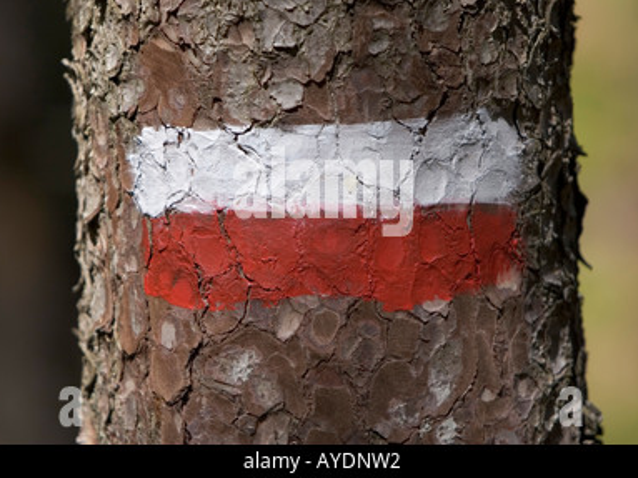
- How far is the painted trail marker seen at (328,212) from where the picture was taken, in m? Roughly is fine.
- The depth is 0.55 m.
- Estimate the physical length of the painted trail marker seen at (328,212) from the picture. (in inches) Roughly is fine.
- I make the painted trail marker seen at (328,212) about 6 in.
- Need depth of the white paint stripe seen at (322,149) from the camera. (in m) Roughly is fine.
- Roughly 0.54 m.
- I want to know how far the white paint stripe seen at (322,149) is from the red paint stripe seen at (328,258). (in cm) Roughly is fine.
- Roughly 4 cm.
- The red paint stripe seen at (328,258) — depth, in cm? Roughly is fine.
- 55 cm.
